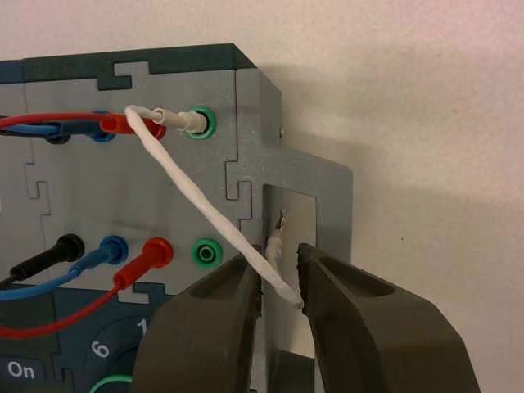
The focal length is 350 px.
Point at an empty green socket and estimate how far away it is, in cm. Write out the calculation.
Position in the image: (207, 252)
Endpoints: (191, 253), (223, 253)
Size in the image = 223 - 191 = 32 px
True size ~ 1.4 cm
Depth = focal length * true size / size in the image = 350 * 1.4 / 32 = 15.3 cm
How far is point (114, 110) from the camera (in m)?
0.151
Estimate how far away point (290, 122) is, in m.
0.222
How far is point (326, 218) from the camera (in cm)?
14.3
